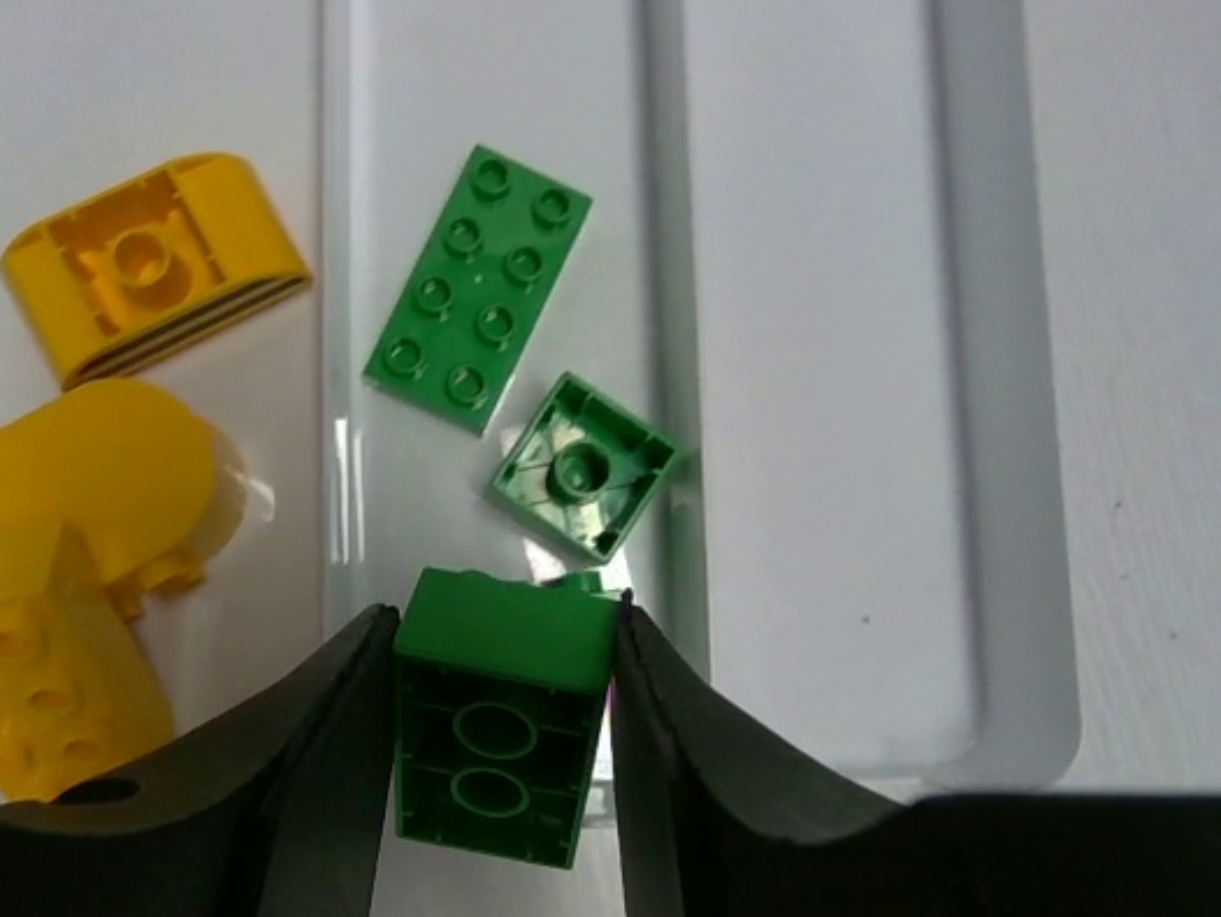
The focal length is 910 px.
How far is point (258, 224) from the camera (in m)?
0.206
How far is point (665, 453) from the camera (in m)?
0.205
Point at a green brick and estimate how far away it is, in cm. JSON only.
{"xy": [474, 298], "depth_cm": 21.5}
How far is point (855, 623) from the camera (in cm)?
22.8
